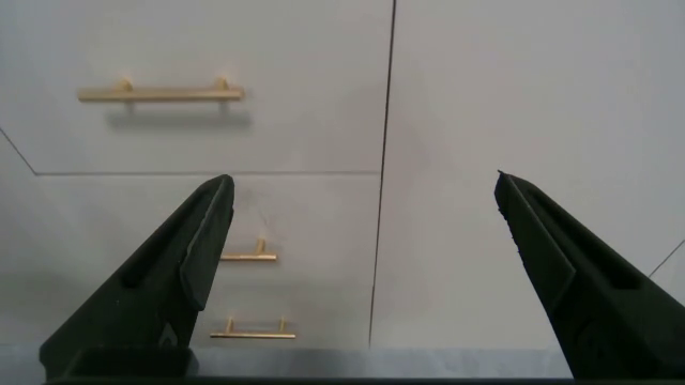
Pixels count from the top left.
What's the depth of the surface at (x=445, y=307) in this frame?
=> 58.8 cm from the camera.
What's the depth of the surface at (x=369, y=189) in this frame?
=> 39.2 cm from the camera.
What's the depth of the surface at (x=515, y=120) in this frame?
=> 32.1 cm from the camera.
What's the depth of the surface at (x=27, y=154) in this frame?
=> 35.7 cm from the camera.
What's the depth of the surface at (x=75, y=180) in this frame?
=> 38.1 cm from the camera.
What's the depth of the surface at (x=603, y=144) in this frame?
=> 34.1 cm from the camera.
